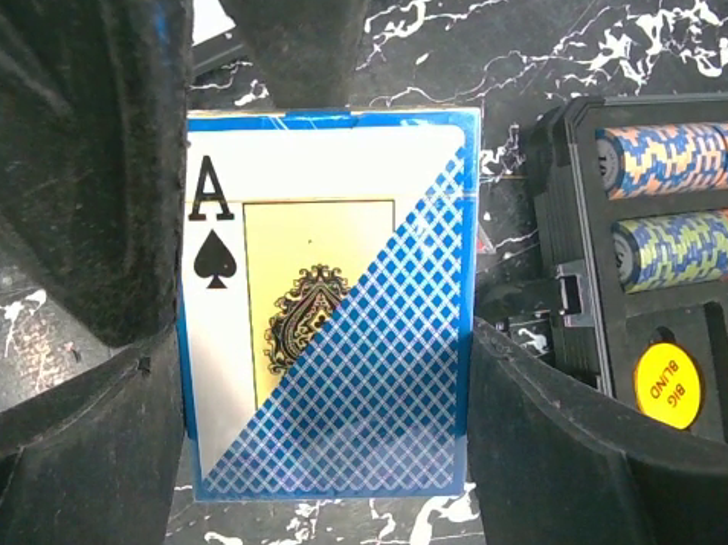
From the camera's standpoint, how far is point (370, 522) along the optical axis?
33.5 cm

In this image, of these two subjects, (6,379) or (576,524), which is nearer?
(576,524)

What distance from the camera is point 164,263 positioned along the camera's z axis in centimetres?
7.9

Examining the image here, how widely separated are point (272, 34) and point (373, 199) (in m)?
0.046

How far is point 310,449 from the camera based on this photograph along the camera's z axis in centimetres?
13.8

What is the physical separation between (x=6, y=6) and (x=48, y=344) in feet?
0.884

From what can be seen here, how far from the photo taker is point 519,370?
10.8cm

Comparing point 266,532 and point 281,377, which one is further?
point 266,532

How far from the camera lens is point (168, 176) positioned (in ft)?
0.230

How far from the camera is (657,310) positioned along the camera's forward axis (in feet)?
1.098

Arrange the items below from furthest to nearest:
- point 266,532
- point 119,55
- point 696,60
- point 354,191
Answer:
point 696,60, point 266,532, point 354,191, point 119,55

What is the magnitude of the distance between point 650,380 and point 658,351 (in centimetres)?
1.8

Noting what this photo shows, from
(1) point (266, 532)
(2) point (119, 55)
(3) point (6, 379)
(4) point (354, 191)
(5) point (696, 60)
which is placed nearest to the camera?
(2) point (119, 55)

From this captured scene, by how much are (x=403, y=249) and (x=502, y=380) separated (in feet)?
0.110

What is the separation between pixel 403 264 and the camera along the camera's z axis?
12.7 cm

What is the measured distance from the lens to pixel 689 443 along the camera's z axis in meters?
0.077

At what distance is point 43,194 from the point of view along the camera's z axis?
0.071m

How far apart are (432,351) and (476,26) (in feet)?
0.973

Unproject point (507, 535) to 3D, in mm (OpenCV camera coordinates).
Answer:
(25, 46, 108)

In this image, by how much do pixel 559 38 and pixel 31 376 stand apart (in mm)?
368

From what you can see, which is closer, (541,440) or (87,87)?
(87,87)

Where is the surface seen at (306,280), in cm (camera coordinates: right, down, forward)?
(-1.2, 0.2, 12.6)

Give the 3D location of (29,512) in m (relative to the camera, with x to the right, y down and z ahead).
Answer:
(-0.037, 0.026, 0.064)
